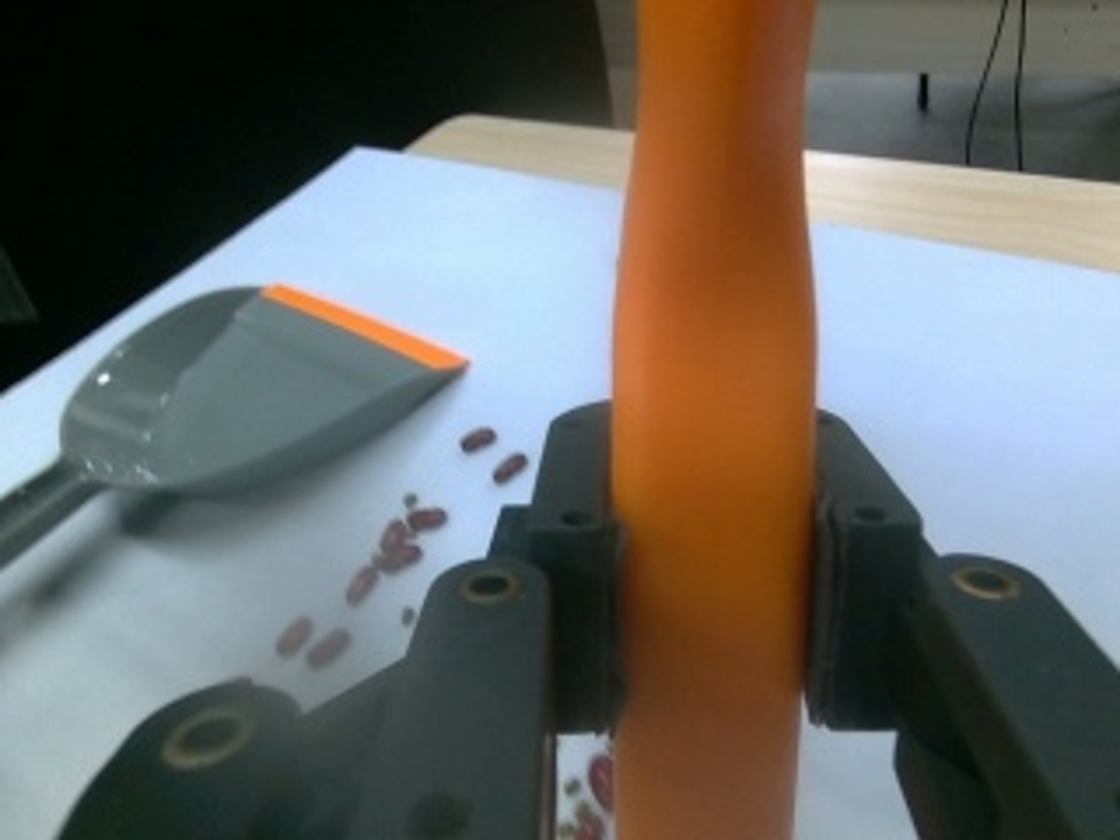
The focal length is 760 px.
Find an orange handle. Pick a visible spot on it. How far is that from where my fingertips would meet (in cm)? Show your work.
Where the fingertips would meet: at (681, 462), depth ≈ 11.2 cm
Orange handle: at (712, 330), depth ≈ 7.7 cm
Forward = object depth − fingertip depth = 7.7 − 11.2 = -3.5 cm
Right of the fingertips ≈ 0.0 cm
Down from the fingertips ≈ -1.5 cm
Distance = √(forward² + right² + down²) = √((-3.5)² + 0.0² + (-1.5)²) = 3.8 cm
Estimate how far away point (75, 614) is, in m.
0.32
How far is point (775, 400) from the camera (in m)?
0.08
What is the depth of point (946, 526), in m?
0.26
